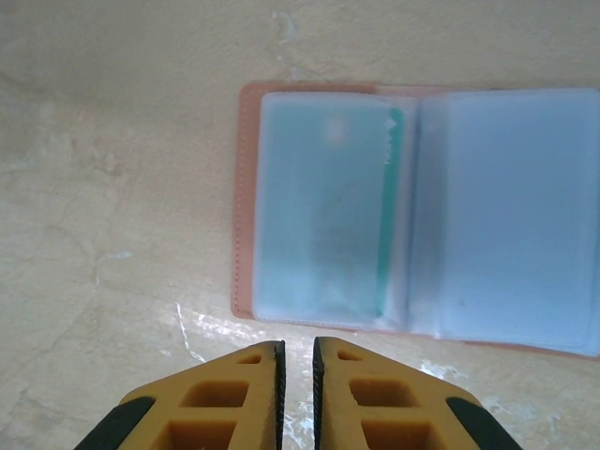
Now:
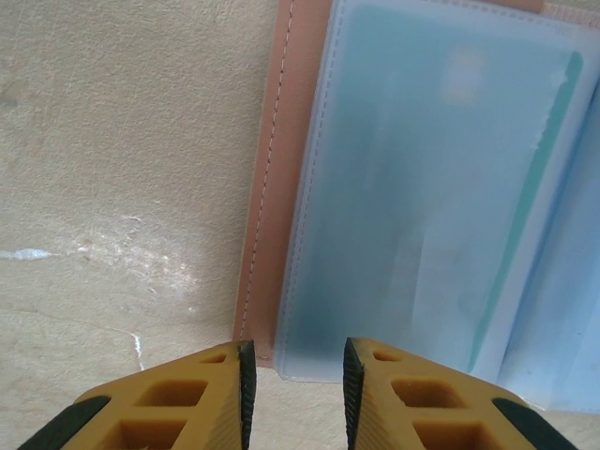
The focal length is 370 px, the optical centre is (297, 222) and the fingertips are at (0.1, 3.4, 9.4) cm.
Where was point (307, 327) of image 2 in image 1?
[271, 289]
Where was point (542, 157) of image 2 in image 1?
[393, 167]
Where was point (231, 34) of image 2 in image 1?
[219, 126]
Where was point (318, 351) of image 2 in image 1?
[279, 302]
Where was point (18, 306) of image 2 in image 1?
[116, 286]
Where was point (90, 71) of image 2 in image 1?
[154, 154]
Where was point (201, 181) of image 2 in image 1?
[209, 205]
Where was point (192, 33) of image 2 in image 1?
[201, 128]
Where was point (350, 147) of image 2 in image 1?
[281, 177]
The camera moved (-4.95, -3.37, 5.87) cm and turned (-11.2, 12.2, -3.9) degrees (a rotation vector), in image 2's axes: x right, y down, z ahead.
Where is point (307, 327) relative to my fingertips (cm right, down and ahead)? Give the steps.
Match in image 1: (271, 289)
Lens distortion: small
Without the rotation = (271, 289) rotated by (11.2, -12.2, 3.9) degrees = (188, 212)
Parallax in x = 188 - 307 = -119 px
Pixels from centre = 188 - 297 = -109 px
Depth = (focal length · move right - pixels from centre · move ahead) / parallax = (370 · (-4.95) - (-109) · 5.87) / (-119) = (-1831.5 - (-639.83)) / (-119) = -1191.67 / (-119) = 10.0 cm
Right of the camera = (x - centre x) · depth / focal length = (307 - 297) · 10.0 / 370 = 0.3 cm
Down from the camera = (y - centre y) · depth / focal length = (327 - 222) · 10.0 / 370 = 2.8 cm
From the fingertips = (right, down, depth) - fingertips = (0.3, 2.8, 10.0) - (0.1, 3.4, 9.4) = (0.2, -0.6, 0.6) cm
If I closed now, would that point be between the fingertips? maybe
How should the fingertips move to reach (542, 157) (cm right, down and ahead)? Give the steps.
Match in image 1: (393, 167)
Lens distortion: small
Without the rotation = (393, 167) rotated by (11.2, -12.2, 3.9) degrees = (321, 97)
Parallax in x = 321 - 542 = -221 px
Pixels from centre = 321 - 297 = 24 px
Depth = (focal length · move right - pixels from centre · move ahead) / parallax = (370 · (-4.95) - 24 · 5.87) / (-221) = (-1831.5 - 140.88) / (-221) = -1972.38 / (-221) = 8.9 cm
Right of the camera = (x - centre x) · depth / focal length = (542 - 297) · 8.9 / 370 = 5.9 cm
Down from the camera = (y - centre y) · depth / focal length = (157 - 222) · 8.9 / 370 = -1.6 cm
From the fingertips = (right, down, depth) - fingertips = (5.9, -1.6, 8.9) - (0.1, 3.4, 9.4) = (5.8, -5.0, -0.5) cm
If I closed now, would that point be between the fingertips? no
